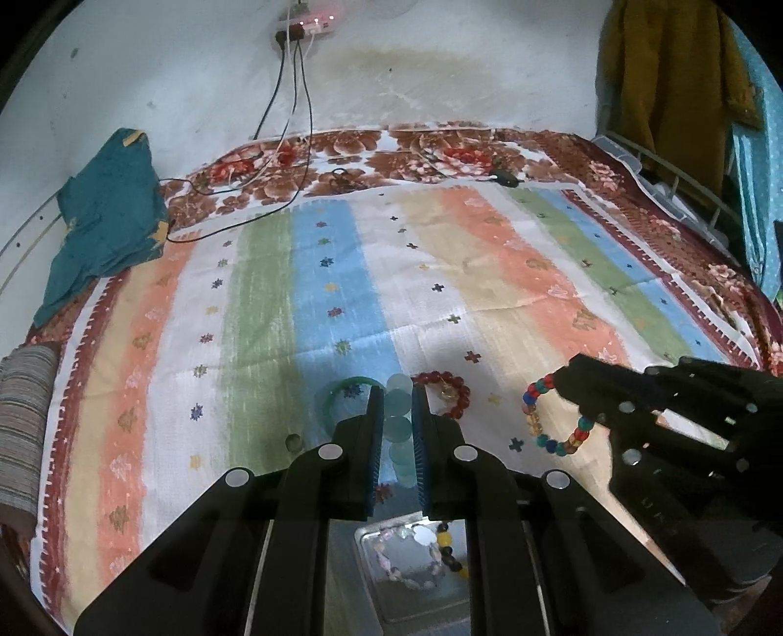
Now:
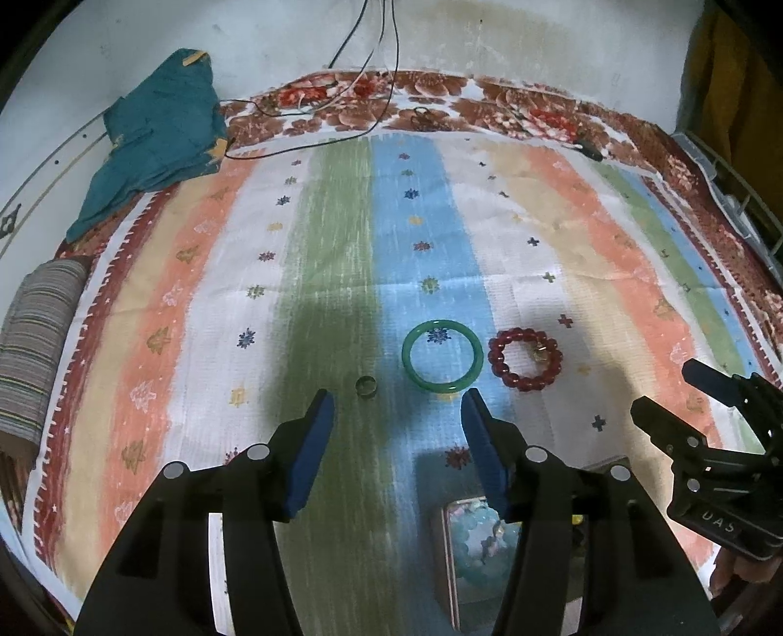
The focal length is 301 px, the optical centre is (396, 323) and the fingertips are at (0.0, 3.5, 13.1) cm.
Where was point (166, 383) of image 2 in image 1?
[138, 456]
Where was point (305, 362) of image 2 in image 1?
[245, 430]
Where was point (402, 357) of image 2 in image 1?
[323, 414]
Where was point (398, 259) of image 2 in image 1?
[315, 327]
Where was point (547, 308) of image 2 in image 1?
[453, 349]
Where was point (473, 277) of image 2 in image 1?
[381, 333]
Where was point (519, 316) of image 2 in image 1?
[425, 362]
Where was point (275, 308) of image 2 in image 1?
[216, 385]
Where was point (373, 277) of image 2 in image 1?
[294, 347]
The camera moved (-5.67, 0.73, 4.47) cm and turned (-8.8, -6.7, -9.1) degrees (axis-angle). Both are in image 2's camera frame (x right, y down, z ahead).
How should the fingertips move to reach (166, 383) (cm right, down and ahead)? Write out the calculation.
Same point in image 1: (138, 456)
Lens distortion: too large to triangulate
Depth ≈ 23.9 cm
Right of the camera ≈ -23.8 cm
Down from the camera ≈ 6.2 cm
From the fingertips = (right, down, depth) - fingertips = (-23.8, 6.2, 23.9) - (0.0, 3.5, 13.1) = (-23.8, 2.7, 10.8) cm
Between the fingers? no
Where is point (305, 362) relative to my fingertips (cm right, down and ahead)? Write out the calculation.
Same point in image 1: (245, 430)
Lens distortion: too large to triangulate
Depth ≈ 26.0 cm
Right of the camera ≈ -8.2 cm
Down from the camera ≈ 3.6 cm
From the fingertips = (right, down, depth) - fingertips = (-8.2, 3.6, 26.0) - (0.0, 3.5, 13.1) = (-8.2, 0.1, 12.9) cm
Between the fingers? no
